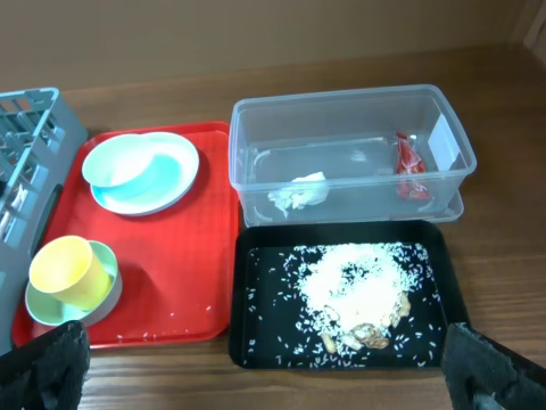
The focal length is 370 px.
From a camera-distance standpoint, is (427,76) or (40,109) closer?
(40,109)

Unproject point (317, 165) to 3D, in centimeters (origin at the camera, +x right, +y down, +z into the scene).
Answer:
(7.4, -6.5, 61.4)

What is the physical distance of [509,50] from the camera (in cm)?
77.4

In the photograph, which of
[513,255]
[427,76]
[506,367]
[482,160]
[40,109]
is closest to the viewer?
[506,367]

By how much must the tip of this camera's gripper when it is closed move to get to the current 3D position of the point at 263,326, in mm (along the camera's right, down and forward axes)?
(-10, 116, 363)

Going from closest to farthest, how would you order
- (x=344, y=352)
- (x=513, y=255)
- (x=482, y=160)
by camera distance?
(x=344, y=352) < (x=513, y=255) < (x=482, y=160)

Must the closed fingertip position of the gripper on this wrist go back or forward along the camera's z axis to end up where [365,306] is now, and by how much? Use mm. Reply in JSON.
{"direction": "forward", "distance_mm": 368}

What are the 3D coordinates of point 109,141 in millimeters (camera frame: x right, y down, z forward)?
(-279, -108, 621)

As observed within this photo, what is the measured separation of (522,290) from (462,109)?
353 millimetres

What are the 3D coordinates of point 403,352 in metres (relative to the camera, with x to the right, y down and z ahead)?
(0.149, 0.169, 0.426)

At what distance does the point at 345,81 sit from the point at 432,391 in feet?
1.891

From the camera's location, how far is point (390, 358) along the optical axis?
1.389 feet

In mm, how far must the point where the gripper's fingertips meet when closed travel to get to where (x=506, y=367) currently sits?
53

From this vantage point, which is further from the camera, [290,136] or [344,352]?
[290,136]

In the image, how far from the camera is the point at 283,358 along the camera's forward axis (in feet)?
1.420

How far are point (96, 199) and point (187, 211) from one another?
16.2 cm

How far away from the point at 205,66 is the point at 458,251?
62.0 centimetres

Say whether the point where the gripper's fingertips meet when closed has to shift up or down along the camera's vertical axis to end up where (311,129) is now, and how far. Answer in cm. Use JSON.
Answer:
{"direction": "up", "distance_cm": 16.0}

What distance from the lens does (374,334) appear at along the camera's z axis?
0.441 meters

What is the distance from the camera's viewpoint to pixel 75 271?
18.12 inches

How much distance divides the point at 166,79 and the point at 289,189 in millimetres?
502

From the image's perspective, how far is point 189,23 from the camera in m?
0.727

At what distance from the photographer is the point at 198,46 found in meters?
0.765

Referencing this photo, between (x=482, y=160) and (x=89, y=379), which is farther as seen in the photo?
(x=482, y=160)

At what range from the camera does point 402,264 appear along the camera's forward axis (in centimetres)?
49.5

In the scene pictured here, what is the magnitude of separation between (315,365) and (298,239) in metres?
0.166

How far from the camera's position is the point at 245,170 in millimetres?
558
